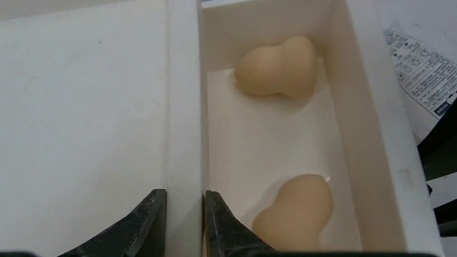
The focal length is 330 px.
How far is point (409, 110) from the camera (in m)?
0.35
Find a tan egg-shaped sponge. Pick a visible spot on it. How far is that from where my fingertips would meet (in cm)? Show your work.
Where the fingertips would meet: at (186, 199), depth ≈ 14.9 cm
Tan egg-shaped sponge: at (290, 225), depth ≈ 19.1 cm
Ahead = object depth - fingertip depth = 19.1 - 14.9 = 4.2 cm
Right of the fingertips ≈ 5.8 cm
Down from the fingertips ≈ 2.0 cm
Distance = sqrt(ahead^2 + right^2 + down^2) = sqrt(4.2^2 + 5.8^2 + 2.0^2) = 7.4 cm
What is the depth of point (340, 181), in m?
0.23
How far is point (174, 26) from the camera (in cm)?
17.8
